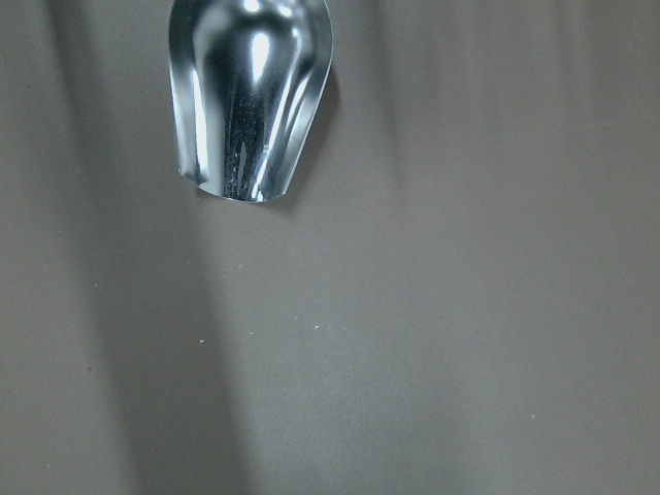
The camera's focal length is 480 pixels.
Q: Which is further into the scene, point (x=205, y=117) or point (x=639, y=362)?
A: Point (x=639, y=362).
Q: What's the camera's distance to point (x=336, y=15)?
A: 12.3 inches.
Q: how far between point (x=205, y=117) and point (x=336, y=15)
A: 4.3 inches.
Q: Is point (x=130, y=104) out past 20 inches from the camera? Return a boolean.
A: False
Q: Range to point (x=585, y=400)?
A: 14.1 inches.
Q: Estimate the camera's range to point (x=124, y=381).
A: 13.5 inches.
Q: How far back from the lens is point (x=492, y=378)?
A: 13.9 inches.
